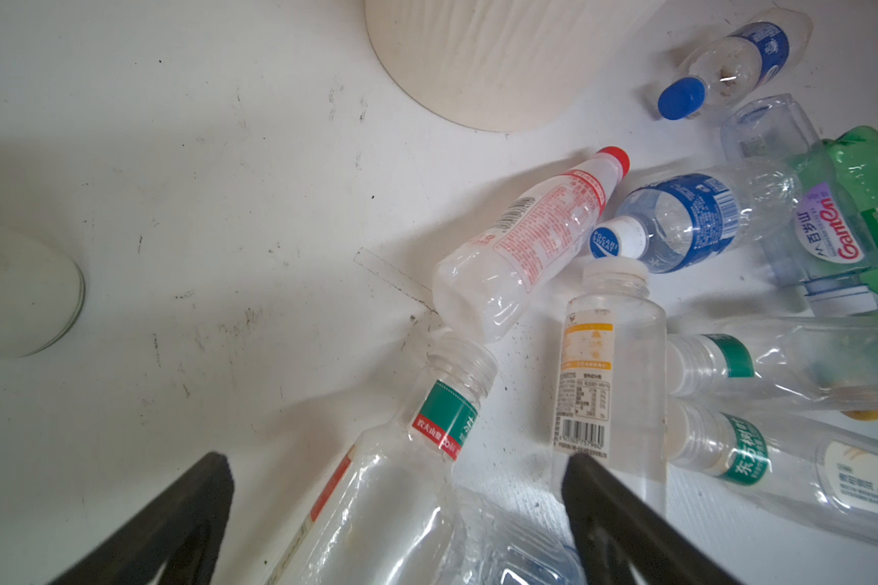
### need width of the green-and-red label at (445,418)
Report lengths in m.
~0.029 m.

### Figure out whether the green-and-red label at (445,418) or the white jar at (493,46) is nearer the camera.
The green-and-red label.

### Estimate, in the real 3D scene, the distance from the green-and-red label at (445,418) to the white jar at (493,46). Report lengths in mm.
~218 mm.

